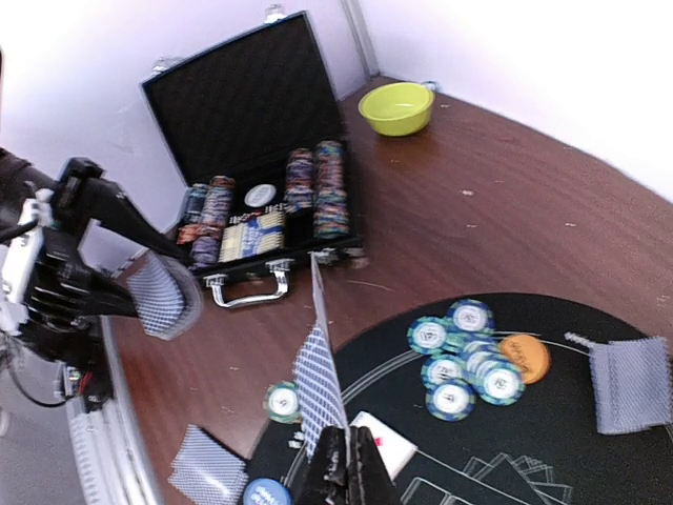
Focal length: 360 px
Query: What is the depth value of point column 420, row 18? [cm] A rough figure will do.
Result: Looks like 52 centimeters.
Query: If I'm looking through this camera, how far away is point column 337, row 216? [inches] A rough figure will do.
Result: It's roughly 17 inches from the lens.
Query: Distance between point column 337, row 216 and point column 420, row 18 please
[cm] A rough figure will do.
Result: roughly 40 centimeters
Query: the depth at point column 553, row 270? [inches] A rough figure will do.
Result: That's 13 inches.
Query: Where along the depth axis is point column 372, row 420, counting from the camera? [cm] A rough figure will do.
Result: That's 31 centimeters.
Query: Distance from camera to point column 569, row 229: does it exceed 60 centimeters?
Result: No
